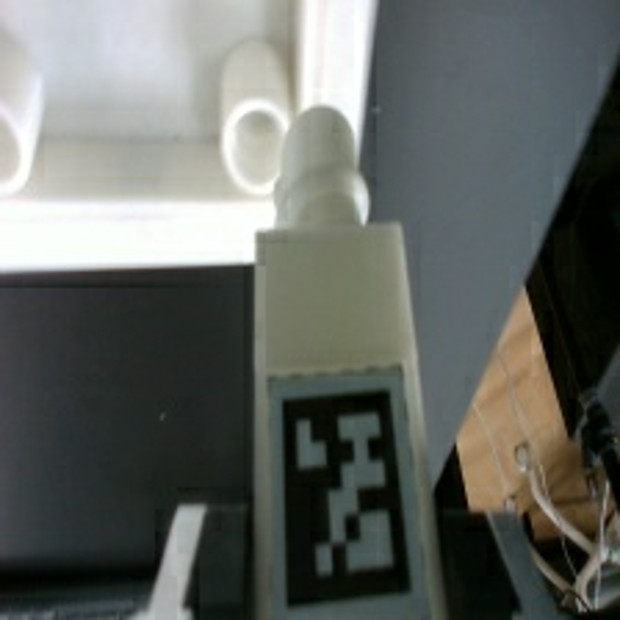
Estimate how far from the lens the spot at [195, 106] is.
21.5 cm
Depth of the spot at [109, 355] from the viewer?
30.4 cm
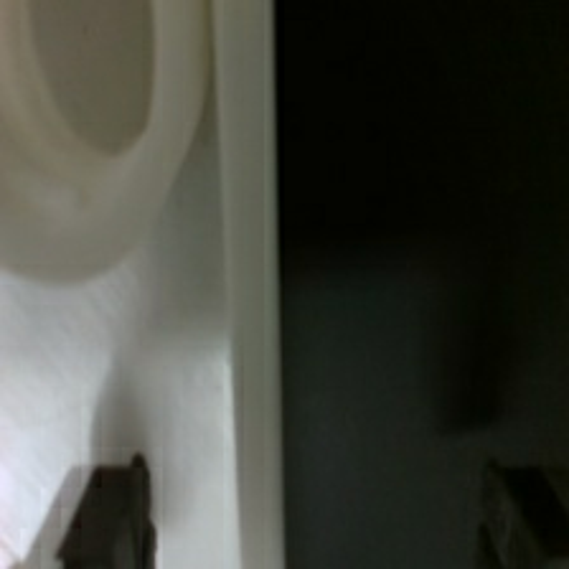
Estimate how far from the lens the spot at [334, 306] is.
10.8 cm
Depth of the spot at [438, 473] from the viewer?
12.0 cm
